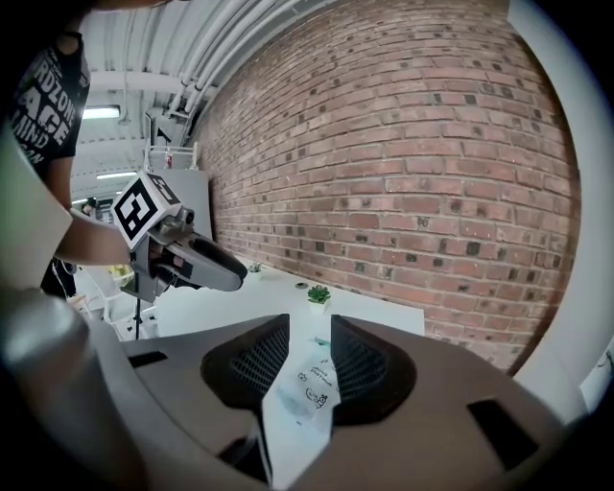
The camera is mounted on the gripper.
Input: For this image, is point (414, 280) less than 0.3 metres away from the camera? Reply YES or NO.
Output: NO
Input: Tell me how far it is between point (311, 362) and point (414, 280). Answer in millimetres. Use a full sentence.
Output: The vector from point (311, 362) to point (414, 280) has a length of 399 millimetres.
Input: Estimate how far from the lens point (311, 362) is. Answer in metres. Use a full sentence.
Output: Seen from the camera, point (311, 362) lies at a depth of 0.246 metres.
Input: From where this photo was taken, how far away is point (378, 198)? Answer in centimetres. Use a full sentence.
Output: The distance between the lens and point (378, 198) is 43.6 centimetres.
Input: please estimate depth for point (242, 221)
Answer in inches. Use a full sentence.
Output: Point (242, 221) sits 38.4 inches from the camera.
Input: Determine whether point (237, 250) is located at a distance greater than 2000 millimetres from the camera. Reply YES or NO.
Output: NO
